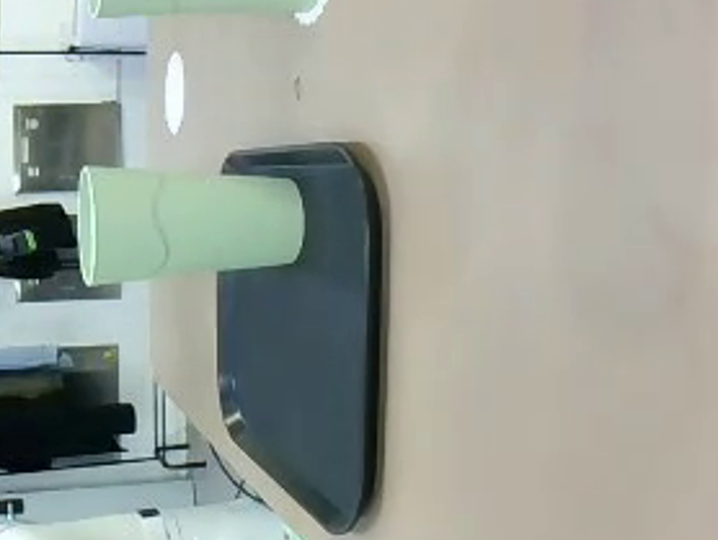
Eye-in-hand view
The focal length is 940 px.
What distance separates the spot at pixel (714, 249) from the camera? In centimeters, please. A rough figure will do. It's roughly 32 centimetres from the lens.
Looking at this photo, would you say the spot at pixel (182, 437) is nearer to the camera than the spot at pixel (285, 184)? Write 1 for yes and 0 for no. 0
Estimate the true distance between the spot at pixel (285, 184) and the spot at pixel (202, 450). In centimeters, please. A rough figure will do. My estimate is 407 centimetres.
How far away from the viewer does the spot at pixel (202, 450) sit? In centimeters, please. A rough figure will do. It's roughly 458 centimetres from the lens.
